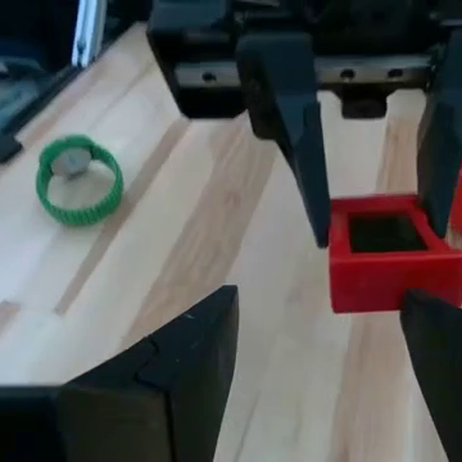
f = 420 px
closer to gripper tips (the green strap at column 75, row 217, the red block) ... the red block
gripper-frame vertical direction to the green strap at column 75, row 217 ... down
